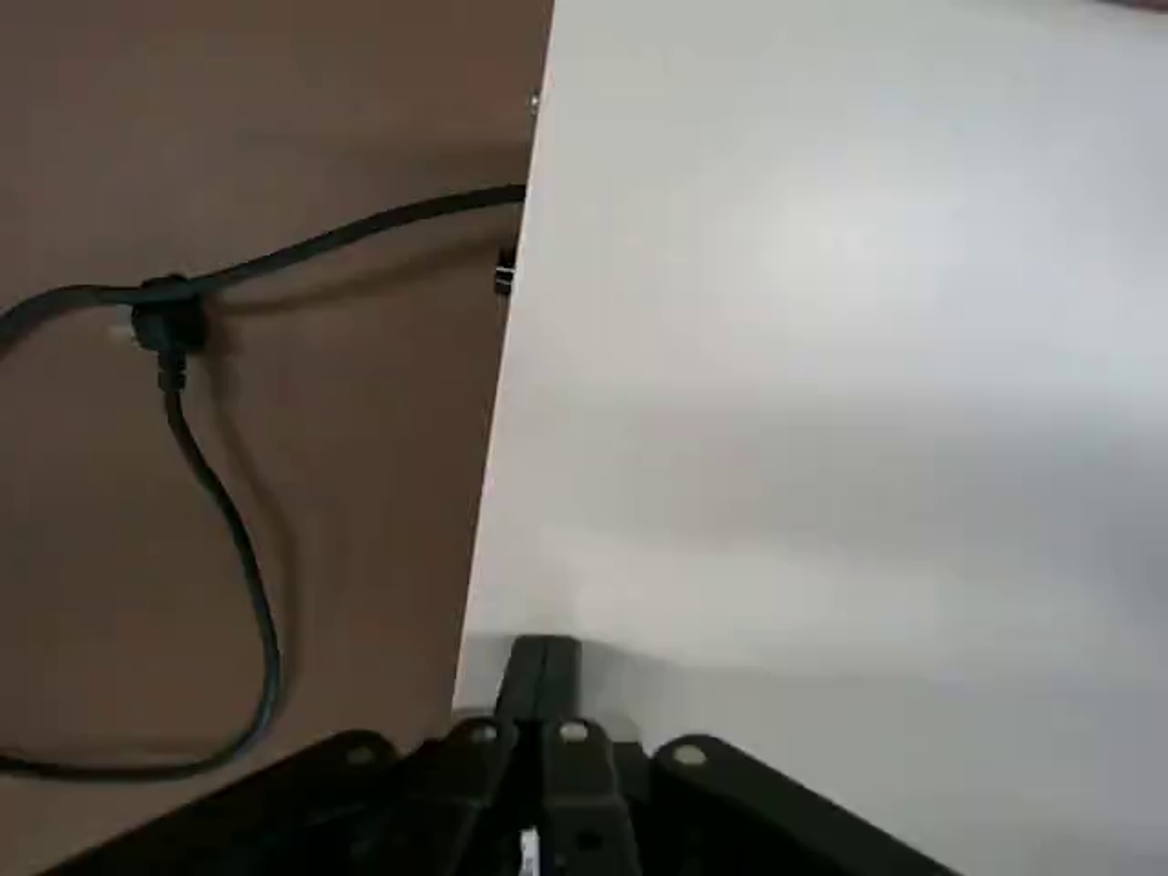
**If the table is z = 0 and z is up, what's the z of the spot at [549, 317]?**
0.0 centimetres

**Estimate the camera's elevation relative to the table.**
14.3 centimetres

